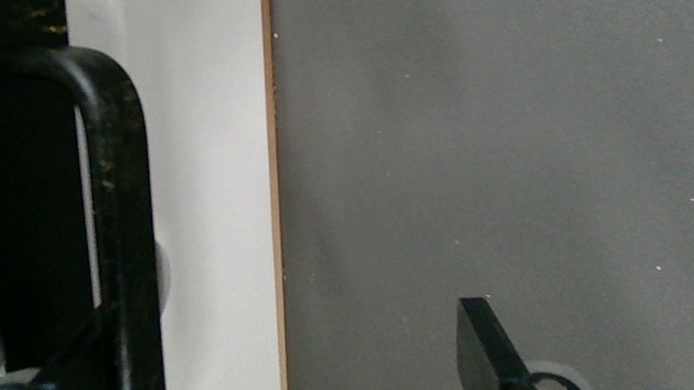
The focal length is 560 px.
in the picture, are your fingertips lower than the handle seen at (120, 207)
yes

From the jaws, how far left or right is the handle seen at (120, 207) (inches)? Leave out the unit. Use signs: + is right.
-1.4

